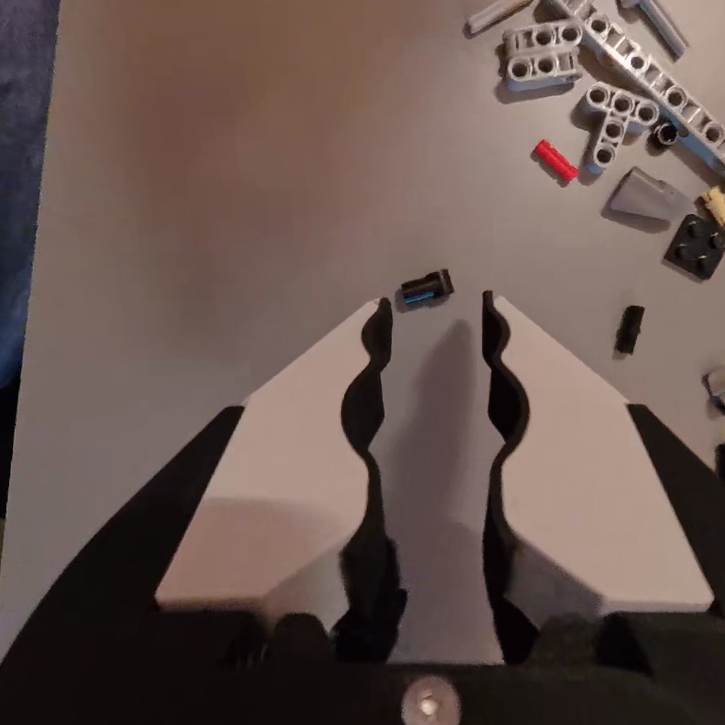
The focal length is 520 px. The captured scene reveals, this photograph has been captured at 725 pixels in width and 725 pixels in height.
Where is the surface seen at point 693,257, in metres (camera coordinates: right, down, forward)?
(0.107, -0.034, 0.151)

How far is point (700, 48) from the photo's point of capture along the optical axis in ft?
0.483

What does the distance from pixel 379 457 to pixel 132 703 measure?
0.391 feet

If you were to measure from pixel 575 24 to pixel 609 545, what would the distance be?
15.2 centimetres

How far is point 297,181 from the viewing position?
0.167 m

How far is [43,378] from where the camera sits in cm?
18.3

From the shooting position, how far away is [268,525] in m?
0.074

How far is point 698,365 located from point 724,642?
0.424 feet

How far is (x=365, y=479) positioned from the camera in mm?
79

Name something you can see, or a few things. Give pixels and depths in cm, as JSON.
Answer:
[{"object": "grey counter", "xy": [254, 2], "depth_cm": 16.3}, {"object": "small black pin", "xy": [426, 288], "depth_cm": 15.9}, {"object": "long grey holed beam", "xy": [668, 95], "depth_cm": 14.4}]

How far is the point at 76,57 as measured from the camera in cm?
17.1

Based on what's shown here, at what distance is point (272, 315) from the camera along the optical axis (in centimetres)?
17.2

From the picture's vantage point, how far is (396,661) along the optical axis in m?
0.180

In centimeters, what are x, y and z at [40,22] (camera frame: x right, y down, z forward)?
(-11.1, -12.2, 20.1)
